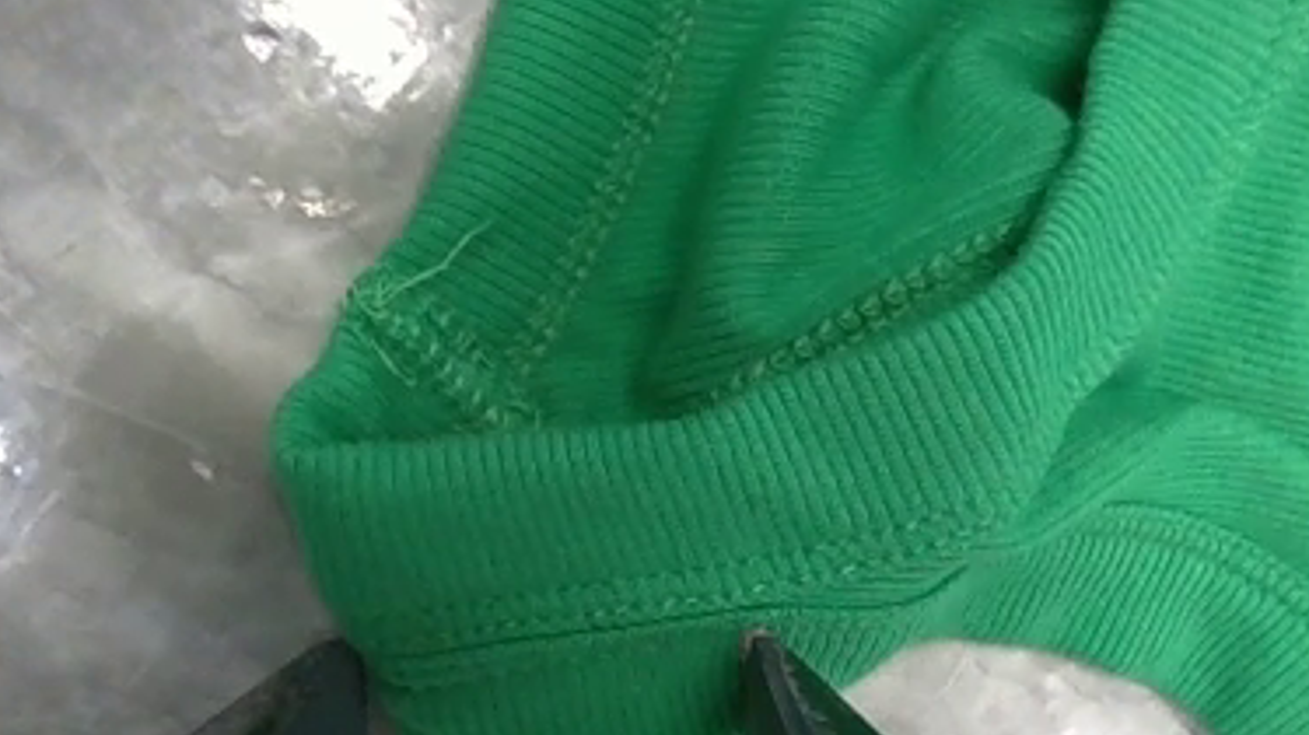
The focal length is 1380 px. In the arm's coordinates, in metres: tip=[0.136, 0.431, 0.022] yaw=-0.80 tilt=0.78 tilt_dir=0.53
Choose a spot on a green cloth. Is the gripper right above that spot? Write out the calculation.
Green cloth: pixel (1065, 176)
Spot straight below the gripper: (549, 681)
Gap right in the image: about 0.056 m
Gap up in the image: about 0.055 m
Image right, in the arm's axes = (cos(yaw), sin(yaw)) = (cos(-0.80), sin(-0.80)) = (0.697, -0.717)
Image up, in the arm's axes = (-sin(yaw), cos(yaw)) = (0.717, 0.697)
Move = gap right * image right + gap up * image up = 0.056 * (0.697, -0.717) + 0.055 * (0.717, 0.697) = (0.078, -0.002) m
Goal = tip + move = (0.136, 0.431) + (0.078, -0.002) = (0.214, 0.429) m
Distance to move = sqrt(0.078^2 + (-0.002)^2) = 0.078 m
Lined up (within 0.02 m)? 0.078 >= 0.02, so no
